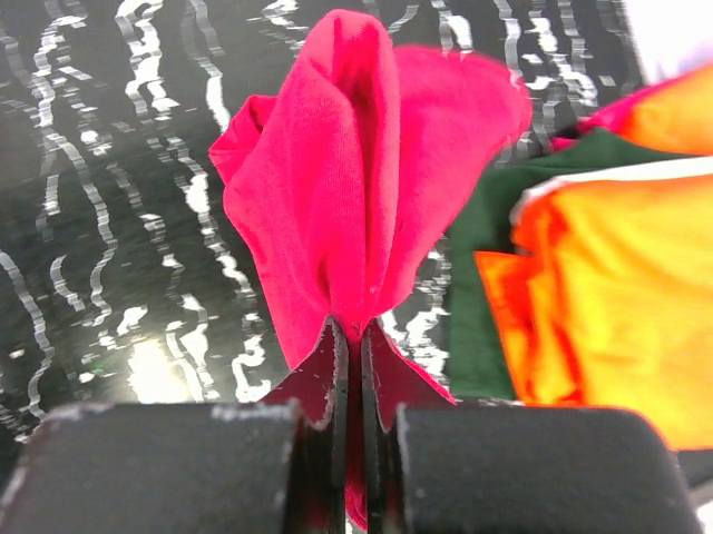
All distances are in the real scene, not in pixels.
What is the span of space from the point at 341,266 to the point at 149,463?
0.346 feet

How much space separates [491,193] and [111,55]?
296mm

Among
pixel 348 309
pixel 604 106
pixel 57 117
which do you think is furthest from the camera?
pixel 604 106

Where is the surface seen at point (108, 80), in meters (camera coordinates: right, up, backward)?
(-0.180, 0.137, -0.308)

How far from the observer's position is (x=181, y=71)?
315mm

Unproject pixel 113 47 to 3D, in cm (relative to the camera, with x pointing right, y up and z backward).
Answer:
(-17.7, 16.0, -30.8)

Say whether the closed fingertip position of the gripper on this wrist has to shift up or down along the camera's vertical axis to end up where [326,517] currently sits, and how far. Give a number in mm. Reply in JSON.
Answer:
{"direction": "down", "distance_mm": 17}

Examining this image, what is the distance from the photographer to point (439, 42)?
343 millimetres

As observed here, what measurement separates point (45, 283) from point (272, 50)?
0.236 meters

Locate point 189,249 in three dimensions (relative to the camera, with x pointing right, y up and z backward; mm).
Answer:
(-126, 16, -321)

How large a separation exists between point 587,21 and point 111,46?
0.374 metres

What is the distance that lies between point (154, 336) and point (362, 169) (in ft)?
0.819

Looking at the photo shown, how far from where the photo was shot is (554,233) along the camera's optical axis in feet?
0.854

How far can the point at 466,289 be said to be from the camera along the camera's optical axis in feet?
1.127

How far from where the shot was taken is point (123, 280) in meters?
0.314

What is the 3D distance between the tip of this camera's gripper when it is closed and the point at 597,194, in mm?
178

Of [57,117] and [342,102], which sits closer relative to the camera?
[342,102]

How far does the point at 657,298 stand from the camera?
0.262 m

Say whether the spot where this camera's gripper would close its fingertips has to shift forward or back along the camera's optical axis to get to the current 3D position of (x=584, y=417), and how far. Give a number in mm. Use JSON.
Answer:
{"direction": "back", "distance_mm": 116}

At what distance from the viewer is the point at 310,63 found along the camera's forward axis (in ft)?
0.458

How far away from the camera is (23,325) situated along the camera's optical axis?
30.5cm

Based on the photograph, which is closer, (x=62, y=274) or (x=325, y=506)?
(x=325, y=506)

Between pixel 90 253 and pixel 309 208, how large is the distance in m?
0.242

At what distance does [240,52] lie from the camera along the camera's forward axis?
0.321 meters

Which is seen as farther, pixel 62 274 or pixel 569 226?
pixel 62 274

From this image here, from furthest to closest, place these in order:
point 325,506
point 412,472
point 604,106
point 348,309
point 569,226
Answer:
point 604,106 → point 569,226 → point 348,309 → point 325,506 → point 412,472

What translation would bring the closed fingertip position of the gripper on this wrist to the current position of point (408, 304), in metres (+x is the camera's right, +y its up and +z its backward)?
(0.039, -0.006, -0.197)
